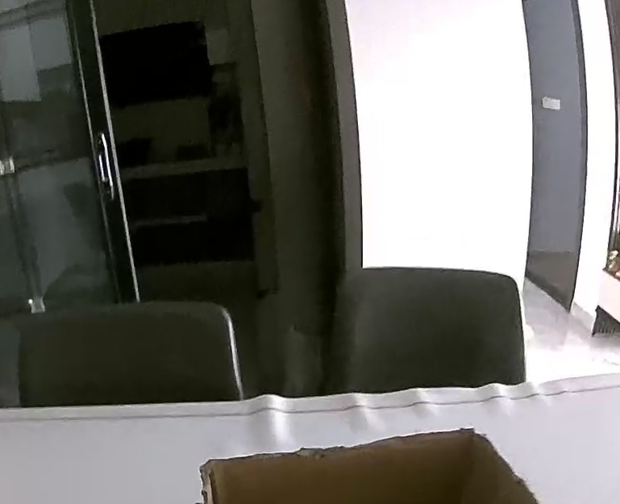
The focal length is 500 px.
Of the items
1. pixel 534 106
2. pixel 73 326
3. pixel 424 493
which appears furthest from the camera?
pixel 534 106

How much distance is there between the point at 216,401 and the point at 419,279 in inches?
17.21

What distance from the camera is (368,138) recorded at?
1.444 meters

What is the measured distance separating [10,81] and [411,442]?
1576mm

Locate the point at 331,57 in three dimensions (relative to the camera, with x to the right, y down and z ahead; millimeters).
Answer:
(92, -567, 1377)

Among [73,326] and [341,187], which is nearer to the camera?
[73,326]

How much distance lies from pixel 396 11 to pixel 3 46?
1.205 meters

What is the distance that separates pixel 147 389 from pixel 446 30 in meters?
1.326

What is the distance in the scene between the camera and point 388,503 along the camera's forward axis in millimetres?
386

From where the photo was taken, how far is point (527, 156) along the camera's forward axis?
5.022 feet

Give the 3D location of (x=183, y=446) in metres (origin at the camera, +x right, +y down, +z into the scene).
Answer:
(-0.157, 0.246, 0.580)

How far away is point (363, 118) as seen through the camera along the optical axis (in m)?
1.424

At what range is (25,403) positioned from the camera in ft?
2.267

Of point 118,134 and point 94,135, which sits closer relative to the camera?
point 94,135

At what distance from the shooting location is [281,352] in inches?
72.90

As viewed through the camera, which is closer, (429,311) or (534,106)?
(429,311)

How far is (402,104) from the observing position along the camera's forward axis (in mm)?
1431

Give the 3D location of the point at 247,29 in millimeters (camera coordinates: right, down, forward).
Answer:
(-159, -756, 1552)

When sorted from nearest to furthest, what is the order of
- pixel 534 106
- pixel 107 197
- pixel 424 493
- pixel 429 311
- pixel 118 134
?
pixel 424 493 → pixel 429 311 → pixel 107 197 → pixel 118 134 → pixel 534 106

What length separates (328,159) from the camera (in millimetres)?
1595

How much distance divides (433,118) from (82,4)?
43.19 inches

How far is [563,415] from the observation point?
0.657 m

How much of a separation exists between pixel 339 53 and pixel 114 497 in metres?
1.265
